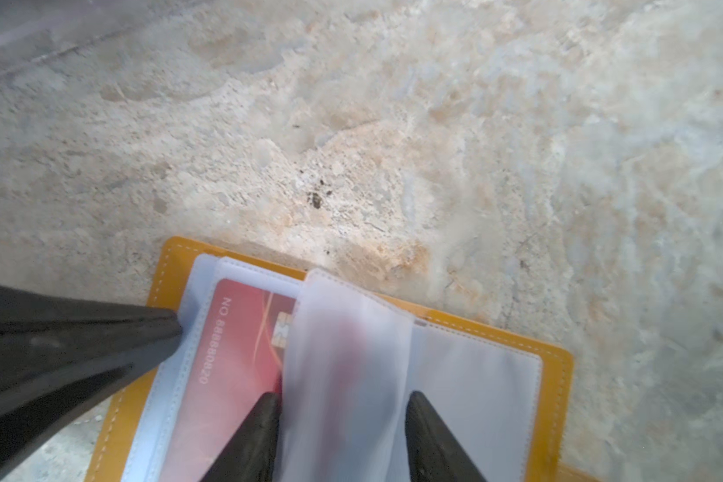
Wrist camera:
Q1. To turn away from the open mustard card holder at 561,368, should the wrist camera pan right or left?
A1. Left

Q2. To get the open mustard card holder at 561,368 more centred, should the arm rotate the camera a bit left?
A2. No

Q3. If this photo were mirrored left to right, would the red credit card at 237,353 end up on the left half?
A3. No

